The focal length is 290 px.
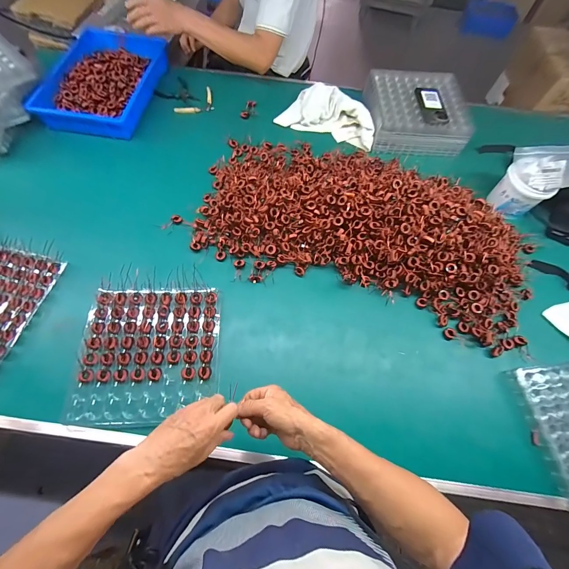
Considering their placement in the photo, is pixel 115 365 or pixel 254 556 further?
pixel 115 365

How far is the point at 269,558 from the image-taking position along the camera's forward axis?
266 mm

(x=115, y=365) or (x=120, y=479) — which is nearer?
(x=120, y=479)

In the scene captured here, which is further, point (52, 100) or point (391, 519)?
point (52, 100)

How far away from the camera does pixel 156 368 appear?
605 millimetres

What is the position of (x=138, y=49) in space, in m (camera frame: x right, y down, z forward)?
(-0.498, -0.803, 1.006)

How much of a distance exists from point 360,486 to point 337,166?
2.474 feet

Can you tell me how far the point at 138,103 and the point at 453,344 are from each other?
113.8 centimetres

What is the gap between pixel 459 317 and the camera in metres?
0.70

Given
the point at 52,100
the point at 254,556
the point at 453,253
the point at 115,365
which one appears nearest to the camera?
the point at 254,556

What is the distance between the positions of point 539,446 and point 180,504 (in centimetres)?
68.5

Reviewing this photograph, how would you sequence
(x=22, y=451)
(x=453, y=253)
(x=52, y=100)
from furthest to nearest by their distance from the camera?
1. (x=52, y=100)
2. (x=22, y=451)
3. (x=453, y=253)

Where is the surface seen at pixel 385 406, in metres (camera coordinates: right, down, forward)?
(0.213, 0.259, 0.622)

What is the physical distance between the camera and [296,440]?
41.7 centimetres

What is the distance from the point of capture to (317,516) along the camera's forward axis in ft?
1.16

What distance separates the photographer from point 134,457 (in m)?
0.34

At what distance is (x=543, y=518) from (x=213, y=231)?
1772mm

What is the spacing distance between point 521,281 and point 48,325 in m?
1.13

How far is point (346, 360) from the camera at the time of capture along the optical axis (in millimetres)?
656

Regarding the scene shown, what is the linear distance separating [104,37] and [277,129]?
747 mm

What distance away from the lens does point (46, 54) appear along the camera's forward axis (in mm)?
1195

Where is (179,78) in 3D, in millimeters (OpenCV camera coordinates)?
(-371, -726, 1038)

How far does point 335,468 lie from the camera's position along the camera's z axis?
1.322ft
